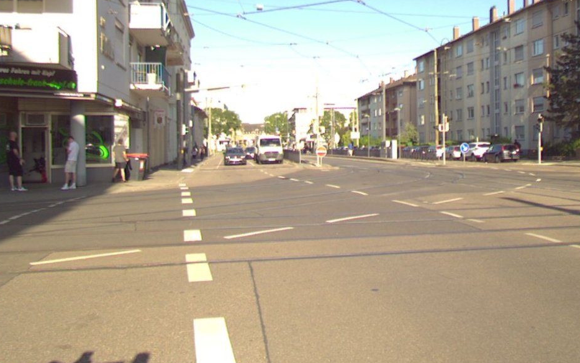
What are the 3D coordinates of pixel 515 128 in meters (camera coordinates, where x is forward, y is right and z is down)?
(64.79, 24.10, -5.48)

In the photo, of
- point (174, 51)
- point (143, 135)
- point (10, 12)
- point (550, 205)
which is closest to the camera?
point (550, 205)

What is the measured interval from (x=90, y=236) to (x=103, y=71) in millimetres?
15073

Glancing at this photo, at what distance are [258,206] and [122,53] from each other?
1672 cm

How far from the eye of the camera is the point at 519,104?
209 ft

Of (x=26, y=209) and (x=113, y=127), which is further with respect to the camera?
(x=113, y=127)

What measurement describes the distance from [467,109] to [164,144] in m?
44.6

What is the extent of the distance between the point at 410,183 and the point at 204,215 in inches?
410

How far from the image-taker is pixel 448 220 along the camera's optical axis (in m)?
10.4

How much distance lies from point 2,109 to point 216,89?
1945 centimetres

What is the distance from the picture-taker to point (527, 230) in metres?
9.18

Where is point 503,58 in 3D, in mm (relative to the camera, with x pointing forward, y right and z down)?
(68133, 24092, -13485)

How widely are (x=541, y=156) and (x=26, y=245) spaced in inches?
1854

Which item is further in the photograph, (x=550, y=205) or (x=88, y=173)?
(x=88, y=173)

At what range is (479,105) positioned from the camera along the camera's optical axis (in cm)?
7482

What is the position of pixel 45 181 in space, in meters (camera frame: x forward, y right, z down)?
(24.62, -9.47, -0.01)

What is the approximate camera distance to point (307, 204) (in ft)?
46.4

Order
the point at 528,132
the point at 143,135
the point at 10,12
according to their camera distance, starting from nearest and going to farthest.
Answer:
the point at 10,12 → the point at 143,135 → the point at 528,132

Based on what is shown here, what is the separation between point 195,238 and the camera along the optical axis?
9.30m

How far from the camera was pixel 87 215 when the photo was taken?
12818 mm

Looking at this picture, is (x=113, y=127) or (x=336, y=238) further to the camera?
(x=113, y=127)

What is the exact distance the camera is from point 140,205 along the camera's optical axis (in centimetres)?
1444

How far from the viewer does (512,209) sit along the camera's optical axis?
12.0m
